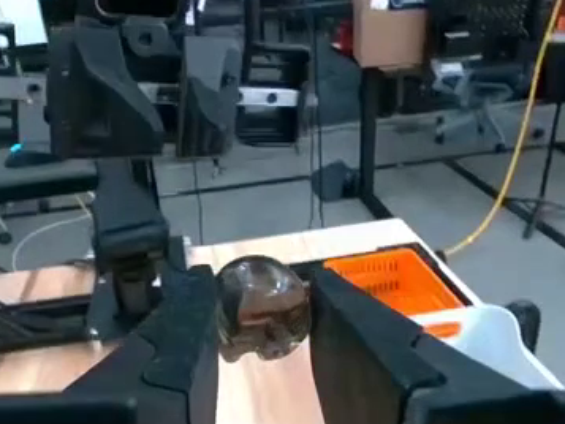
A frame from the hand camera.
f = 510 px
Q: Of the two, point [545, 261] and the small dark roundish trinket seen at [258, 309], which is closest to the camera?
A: the small dark roundish trinket seen at [258, 309]
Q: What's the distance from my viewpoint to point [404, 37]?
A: around 2.18 m
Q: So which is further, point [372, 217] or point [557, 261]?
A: point [372, 217]
